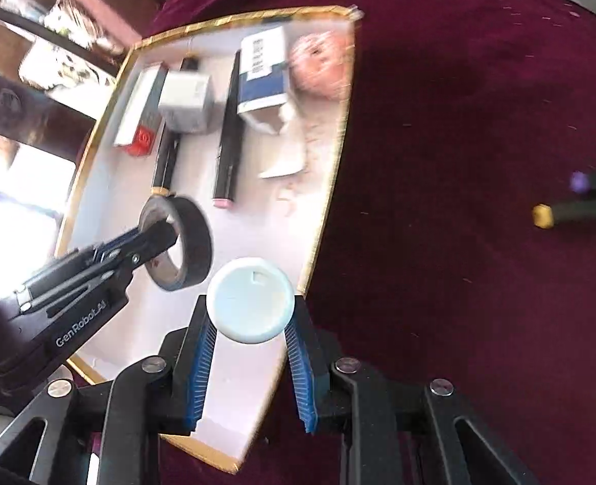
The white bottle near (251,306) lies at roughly 10 centimeters from the camera.
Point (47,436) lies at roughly 4 centimeters from the camera.
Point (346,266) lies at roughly 19 centimeters from the camera.
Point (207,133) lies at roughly 23 centimeters from the camera.
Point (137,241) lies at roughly 16 centimeters from the camera.
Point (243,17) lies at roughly 20 centimeters from the camera.
